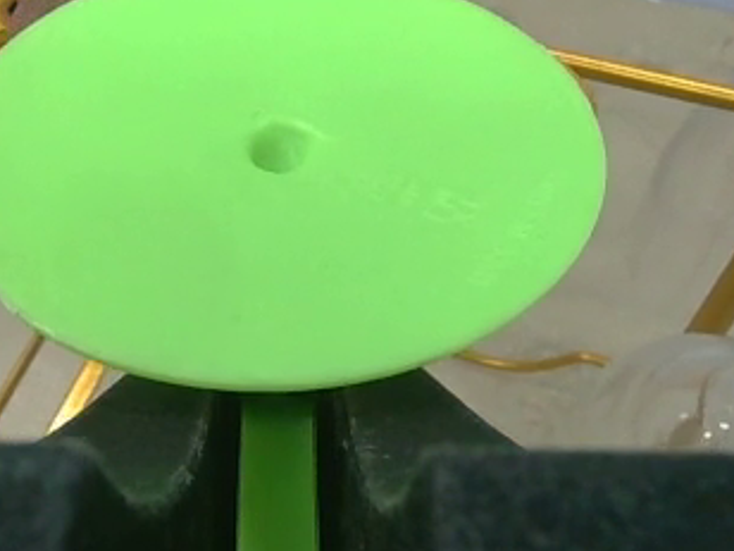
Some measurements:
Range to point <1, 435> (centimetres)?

approximately 47.6 centimetres

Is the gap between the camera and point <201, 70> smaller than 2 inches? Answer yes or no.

no

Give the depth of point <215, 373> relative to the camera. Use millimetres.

approximately 88 millimetres

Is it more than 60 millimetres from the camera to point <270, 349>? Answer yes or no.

yes

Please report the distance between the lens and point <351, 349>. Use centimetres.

approximately 9.1 centimetres

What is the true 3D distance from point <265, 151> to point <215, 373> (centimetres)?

approximately 3.2 centimetres

